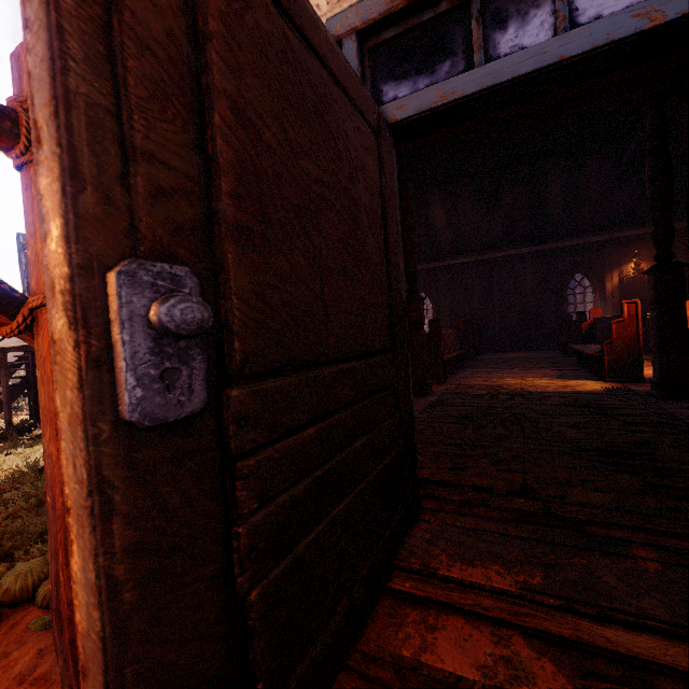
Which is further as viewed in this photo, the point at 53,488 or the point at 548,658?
the point at 53,488

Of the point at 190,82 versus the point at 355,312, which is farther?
the point at 355,312

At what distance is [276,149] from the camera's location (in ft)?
3.12

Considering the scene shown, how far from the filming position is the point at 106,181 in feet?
1.79

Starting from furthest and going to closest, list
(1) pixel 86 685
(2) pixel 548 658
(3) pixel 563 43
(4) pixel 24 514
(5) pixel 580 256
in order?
(5) pixel 580 256
(4) pixel 24 514
(3) pixel 563 43
(2) pixel 548 658
(1) pixel 86 685

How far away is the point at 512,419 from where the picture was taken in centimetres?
377

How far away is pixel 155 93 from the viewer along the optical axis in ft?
2.08

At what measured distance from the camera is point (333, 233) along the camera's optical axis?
122 cm

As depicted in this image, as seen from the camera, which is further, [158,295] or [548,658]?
[548,658]

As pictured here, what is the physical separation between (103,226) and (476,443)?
3.19 meters

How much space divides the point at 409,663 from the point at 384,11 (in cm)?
295

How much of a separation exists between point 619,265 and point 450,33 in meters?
12.4

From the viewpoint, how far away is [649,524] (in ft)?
5.64

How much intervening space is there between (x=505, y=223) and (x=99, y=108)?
15233 mm

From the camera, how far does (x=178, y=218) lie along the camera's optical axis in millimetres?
660

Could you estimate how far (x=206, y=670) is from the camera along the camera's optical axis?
0.66 metres

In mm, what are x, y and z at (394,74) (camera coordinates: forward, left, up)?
(4363, -634, 3416)

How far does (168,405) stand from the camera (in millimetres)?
588

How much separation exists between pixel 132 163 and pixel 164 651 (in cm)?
83

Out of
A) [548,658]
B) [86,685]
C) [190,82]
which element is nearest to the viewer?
[86,685]

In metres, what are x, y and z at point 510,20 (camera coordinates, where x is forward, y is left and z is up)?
(3.72, -1.79, 3.49)

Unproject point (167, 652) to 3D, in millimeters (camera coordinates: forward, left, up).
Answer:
(591, 304, -529)

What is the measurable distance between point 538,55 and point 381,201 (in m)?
0.92
